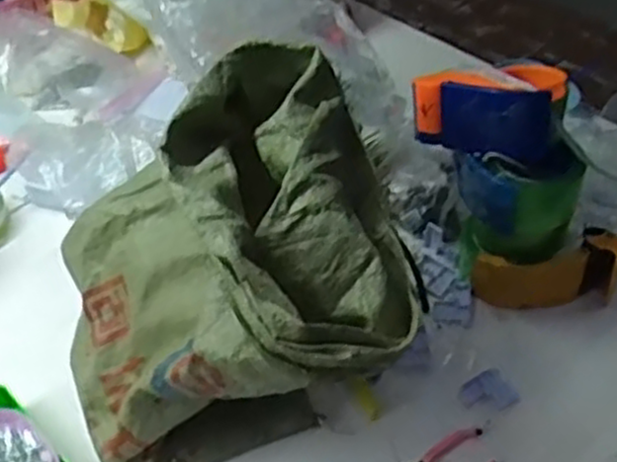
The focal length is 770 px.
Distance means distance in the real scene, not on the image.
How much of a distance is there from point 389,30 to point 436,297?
0.585 metres

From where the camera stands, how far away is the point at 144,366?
2.400ft

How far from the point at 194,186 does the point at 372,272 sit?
0.153 metres

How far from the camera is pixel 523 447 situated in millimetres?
722

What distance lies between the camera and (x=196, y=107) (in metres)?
0.638

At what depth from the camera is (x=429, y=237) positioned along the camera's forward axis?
896 mm

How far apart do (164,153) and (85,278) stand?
191 mm

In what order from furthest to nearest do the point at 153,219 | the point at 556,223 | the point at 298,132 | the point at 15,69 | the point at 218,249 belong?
the point at 15,69, the point at 556,223, the point at 153,219, the point at 298,132, the point at 218,249

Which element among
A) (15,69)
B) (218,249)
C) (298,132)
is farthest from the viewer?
(15,69)

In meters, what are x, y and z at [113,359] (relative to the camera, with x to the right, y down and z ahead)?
(-0.184, 0.122, 0.746)

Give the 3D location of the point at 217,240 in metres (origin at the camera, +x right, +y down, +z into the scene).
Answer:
(-0.066, 0.007, 0.569)

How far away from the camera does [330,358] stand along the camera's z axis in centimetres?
55.0

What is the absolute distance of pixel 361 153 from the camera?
65.9cm

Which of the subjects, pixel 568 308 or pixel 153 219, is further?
pixel 568 308

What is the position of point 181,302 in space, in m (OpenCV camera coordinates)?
(-0.109, 0.062, 0.676)

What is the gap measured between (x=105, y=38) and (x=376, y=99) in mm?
648

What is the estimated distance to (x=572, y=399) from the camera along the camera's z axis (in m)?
0.762

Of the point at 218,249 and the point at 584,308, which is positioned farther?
the point at 584,308

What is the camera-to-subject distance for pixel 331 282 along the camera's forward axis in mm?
613

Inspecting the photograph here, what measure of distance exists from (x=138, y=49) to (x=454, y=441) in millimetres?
758

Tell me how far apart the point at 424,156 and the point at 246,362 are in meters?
0.427

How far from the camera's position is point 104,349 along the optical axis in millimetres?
746

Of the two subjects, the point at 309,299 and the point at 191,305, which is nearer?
the point at 309,299
